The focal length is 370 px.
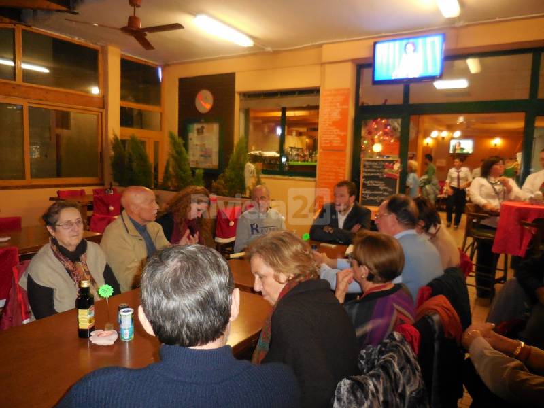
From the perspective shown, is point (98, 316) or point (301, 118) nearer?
point (98, 316)

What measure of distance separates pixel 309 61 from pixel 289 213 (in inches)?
119

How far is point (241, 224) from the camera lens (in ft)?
12.3

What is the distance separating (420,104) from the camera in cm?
639

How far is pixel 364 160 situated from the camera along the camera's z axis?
6.86 metres

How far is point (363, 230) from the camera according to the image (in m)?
2.20

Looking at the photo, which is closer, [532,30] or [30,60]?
[532,30]

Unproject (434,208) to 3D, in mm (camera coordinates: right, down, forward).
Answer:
(1357, 37, 3090)

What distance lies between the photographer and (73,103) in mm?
7656

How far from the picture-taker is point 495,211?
470cm

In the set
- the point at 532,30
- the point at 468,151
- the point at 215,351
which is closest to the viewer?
the point at 215,351

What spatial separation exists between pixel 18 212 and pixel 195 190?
5.32 m

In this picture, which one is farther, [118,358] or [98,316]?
[98,316]

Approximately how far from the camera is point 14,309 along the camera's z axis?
2307 mm

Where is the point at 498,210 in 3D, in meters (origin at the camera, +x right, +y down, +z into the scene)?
(2.91, 0.08, 4.75)

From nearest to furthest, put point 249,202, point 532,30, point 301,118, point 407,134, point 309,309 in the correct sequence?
point 309,309 < point 249,202 < point 532,30 < point 407,134 < point 301,118

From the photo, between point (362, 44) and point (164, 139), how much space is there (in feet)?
17.7

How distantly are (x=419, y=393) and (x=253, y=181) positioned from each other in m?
6.21

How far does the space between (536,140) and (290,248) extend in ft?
18.4

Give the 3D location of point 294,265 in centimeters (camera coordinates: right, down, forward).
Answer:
(10, 28, 166)

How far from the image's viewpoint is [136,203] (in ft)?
9.27

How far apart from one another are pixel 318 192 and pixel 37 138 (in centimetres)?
562

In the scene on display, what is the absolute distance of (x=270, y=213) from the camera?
3.96 meters
